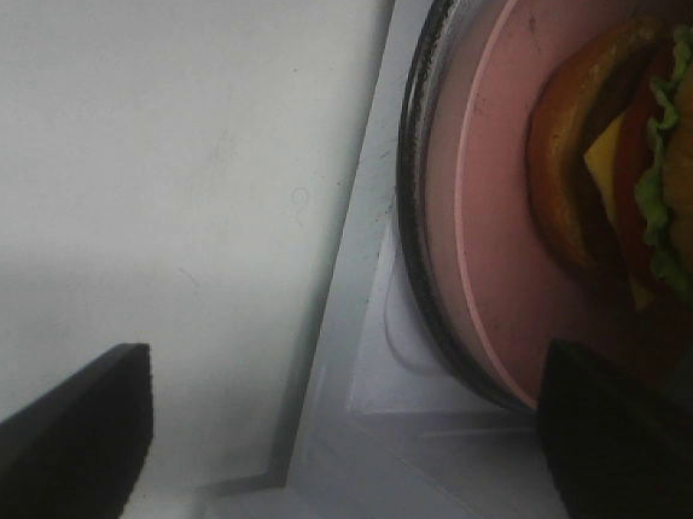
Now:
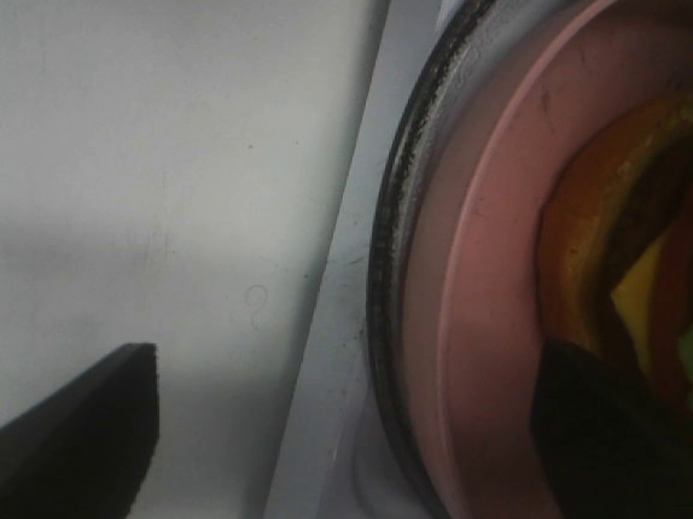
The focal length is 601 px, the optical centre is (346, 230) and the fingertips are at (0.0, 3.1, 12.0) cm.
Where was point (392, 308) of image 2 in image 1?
[416, 185]
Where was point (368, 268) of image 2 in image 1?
[397, 154]
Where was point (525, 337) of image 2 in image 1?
[519, 218]
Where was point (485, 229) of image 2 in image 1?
[487, 126]
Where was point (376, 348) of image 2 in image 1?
[404, 218]
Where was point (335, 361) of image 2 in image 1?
[368, 235]
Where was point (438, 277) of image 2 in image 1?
[452, 160]
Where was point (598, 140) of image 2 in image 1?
[574, 56]
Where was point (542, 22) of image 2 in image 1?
out of view
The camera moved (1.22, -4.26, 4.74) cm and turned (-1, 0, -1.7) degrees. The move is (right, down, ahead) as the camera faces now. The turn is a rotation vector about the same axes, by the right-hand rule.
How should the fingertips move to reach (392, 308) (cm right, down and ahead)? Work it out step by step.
In image 1: (416, 185)
Lens distortion: small
Corrected for the turn = (416, 185) rotated by (1, 0, 1.7) degrees = (418, 177)
Disparity in y = 177 - 308 = -131 px
Pixels from centre = 177 - 230 = -53 px
Depth = (focal length * move down - pixels from centre * move ahead) / disparity = (601 * (-4.26) - (-53) * 4.74) / (-131) = (-2560.26 - (-251.22)) / (-131) = -2309.04 / (-131) = 17.6 cm
Right of the camera = (x - centre x) * depth / focal length = (392 - 346) * 17.6 / 601 = 1.3 cm
Down from the camera = (y - centre y) * depth / focal length = (308 - 230) * 17.6 / 601 = 2.3 cm
Offset = (right, down, depth) - fingertips = (1.3, 2.3, 17.6) - (0.0, 3.1, 12.0) = (1.3, -0.8, 5.6) cm
Would the fingertips close on that exact spot? no
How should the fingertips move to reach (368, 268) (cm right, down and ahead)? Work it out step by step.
In image 1: (397, 154)
Lens distortion: small
Corrected for the turn = (397, 154) rotated by (1, 0, 1.7) degrees = (400, 145)
Disparity in y = 145 - 268 = -123 px
Pixels from centre = 145 - 230 = -85 px
Depth = (focal length * move down - pixels from centre * move ahead) / disparity = (601 * (-4.26) - (-85) * 4.74) / (-123) = (-2560.26 - (-402.9)) / (-123) = -2157.36 / (-123) = 17.5 cm
Right of the camera = (x - centre x) * depth / focal length = (368 - 346) * 17.5 / 601 = 0.6 cm
Down from the camera = (y - centre y) * depth / focal length = (268 - 230) * 17.5 / 601 = 1.1 cm
Offset = (right, down, depth) - fingertips = (0.6, 1.1, 17.5) - (0.0, 3.1, 12.0) = (0.6, -2.0, 5.5) cm
Would the fingertips close on that exact spot? no
